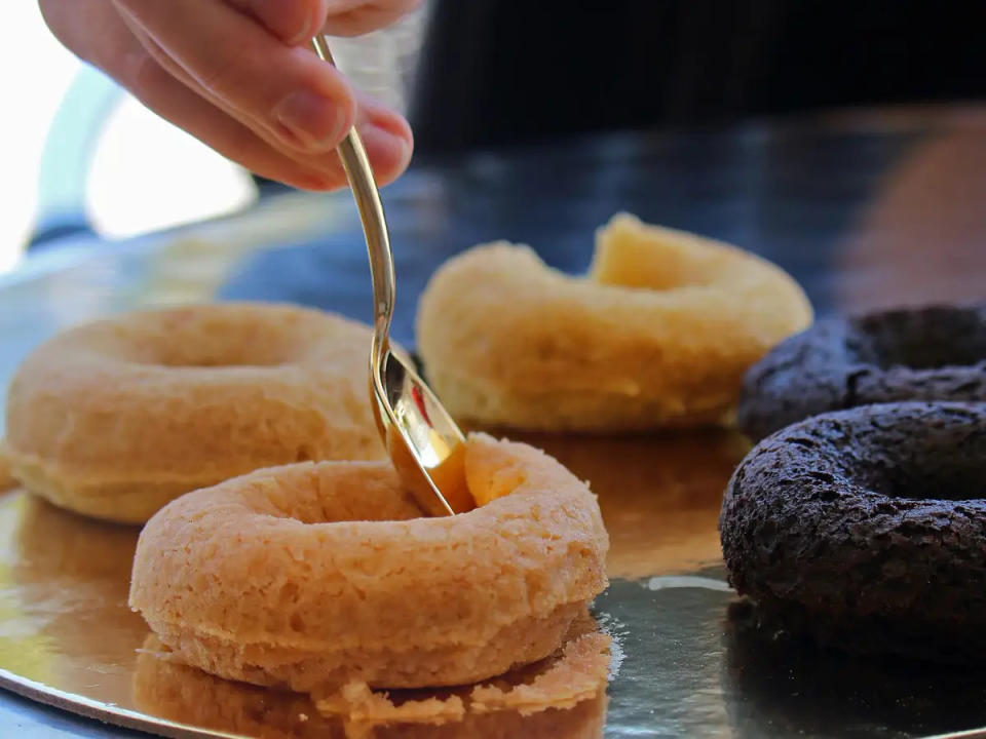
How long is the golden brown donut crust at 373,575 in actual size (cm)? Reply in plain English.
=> I'd say 7.7 cm.
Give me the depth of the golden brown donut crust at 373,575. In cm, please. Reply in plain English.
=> Its depth is about 33.1 cm.
